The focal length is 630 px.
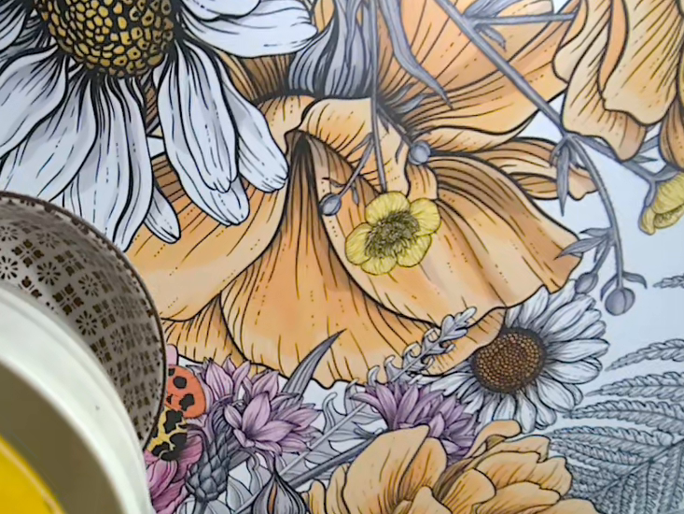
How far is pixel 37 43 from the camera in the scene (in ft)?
1.217

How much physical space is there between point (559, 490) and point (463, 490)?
0.079 meters

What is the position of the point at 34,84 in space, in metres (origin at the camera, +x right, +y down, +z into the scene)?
(-0.200, -0.109, 0.379)

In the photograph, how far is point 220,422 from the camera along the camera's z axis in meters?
0.518

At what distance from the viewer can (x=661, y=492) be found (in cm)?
65.0

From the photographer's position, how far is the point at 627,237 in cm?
54.4

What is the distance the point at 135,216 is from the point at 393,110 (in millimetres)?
185

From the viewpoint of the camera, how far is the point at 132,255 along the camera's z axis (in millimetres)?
441

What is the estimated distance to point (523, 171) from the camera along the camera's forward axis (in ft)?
1.646

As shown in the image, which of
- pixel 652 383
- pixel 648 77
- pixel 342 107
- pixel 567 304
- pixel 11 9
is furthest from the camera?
pixel 652 383

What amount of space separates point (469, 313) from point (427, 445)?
0.382 feet

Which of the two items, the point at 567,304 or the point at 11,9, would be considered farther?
the point at 567,304

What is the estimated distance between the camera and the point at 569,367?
0.577 m

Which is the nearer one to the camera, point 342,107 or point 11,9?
point 11,9

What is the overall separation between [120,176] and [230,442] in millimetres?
236

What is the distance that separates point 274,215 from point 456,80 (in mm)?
140

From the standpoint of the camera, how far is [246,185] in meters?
0.448

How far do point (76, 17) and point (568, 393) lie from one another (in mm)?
462

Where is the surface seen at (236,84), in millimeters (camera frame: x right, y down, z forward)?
(-71, -106, 420)

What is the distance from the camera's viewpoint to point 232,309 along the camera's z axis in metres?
0.481

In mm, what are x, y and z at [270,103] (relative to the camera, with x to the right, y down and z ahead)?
(-51, -95, 431)

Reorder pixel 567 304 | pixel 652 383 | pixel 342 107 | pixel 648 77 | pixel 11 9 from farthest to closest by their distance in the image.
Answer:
pixel 652 383, pixel 567 304, pixel 648 77, pixel 342 107, pixel 11 9
